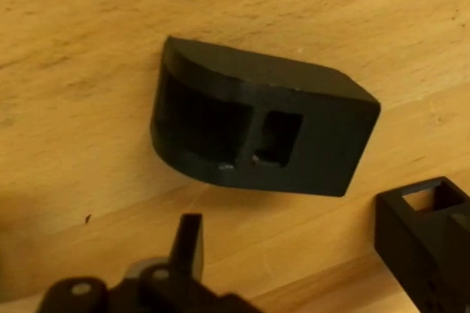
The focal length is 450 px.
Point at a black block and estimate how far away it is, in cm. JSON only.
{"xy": [263, 122], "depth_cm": 16.4}
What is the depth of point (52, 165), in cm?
20.2
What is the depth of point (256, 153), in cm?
17.4
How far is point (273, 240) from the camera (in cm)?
25.6
